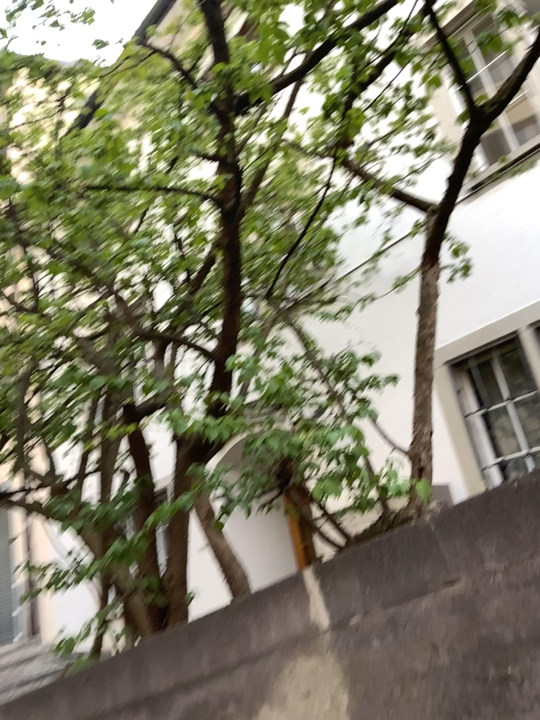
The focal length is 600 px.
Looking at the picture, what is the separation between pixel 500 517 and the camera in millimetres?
1231

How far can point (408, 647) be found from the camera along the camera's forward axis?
4.23 feet

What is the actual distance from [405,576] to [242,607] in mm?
468

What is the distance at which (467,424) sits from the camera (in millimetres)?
4793

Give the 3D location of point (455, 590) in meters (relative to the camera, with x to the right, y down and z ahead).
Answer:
(0.39, 0.49, 1.26)

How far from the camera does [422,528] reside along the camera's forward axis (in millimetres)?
1322

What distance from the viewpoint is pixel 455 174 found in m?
1.82

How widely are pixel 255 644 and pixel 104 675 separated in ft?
2.04

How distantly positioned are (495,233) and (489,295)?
0.48 meters

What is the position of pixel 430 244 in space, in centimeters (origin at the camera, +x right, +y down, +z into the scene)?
(54, -38, 204)

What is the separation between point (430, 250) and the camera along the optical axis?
2.06 meters

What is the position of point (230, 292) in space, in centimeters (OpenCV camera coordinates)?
(-14, -23, 207)

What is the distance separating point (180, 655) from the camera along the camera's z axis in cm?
166

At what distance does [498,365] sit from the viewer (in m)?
4.59

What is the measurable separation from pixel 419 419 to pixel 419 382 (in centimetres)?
15

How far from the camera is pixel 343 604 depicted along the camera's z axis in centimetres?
140

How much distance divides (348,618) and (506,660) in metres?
0.35
